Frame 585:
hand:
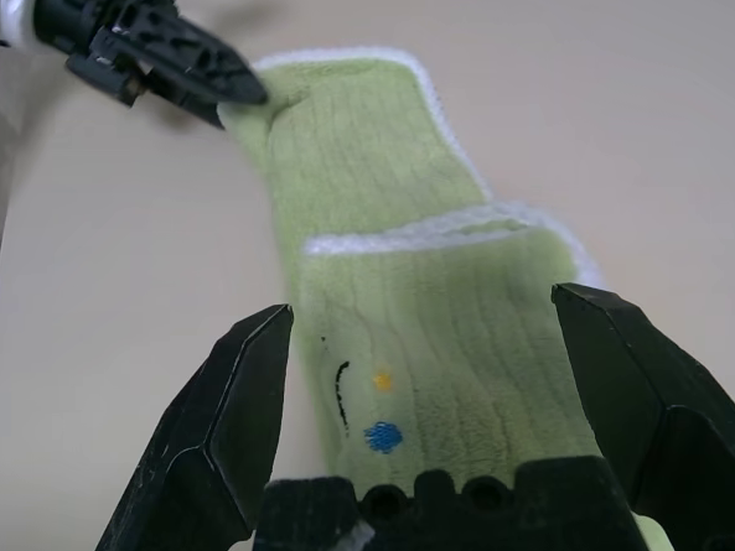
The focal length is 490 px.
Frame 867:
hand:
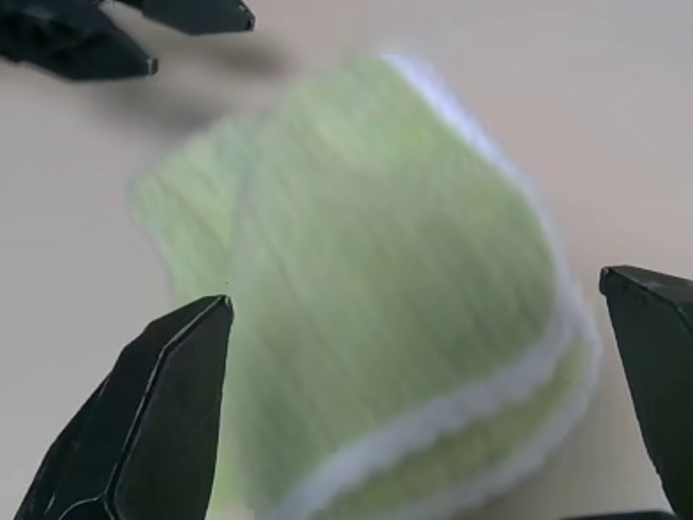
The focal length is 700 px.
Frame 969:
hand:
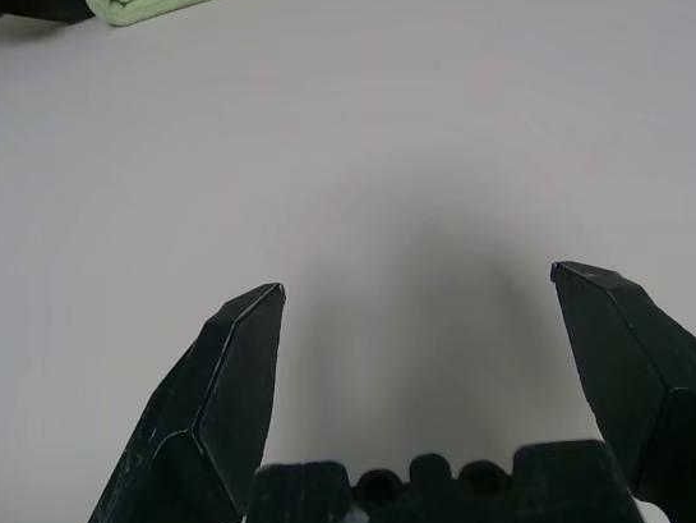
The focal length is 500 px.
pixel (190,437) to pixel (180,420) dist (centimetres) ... 0.3
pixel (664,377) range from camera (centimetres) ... 7.8
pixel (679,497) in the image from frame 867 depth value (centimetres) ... 9.7
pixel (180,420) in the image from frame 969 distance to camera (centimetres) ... 7.9
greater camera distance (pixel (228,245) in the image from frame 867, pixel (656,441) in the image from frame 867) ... pixel (228,245) in the image from frame 867
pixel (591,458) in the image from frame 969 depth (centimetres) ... 6.2
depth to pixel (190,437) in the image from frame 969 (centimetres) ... 7.8
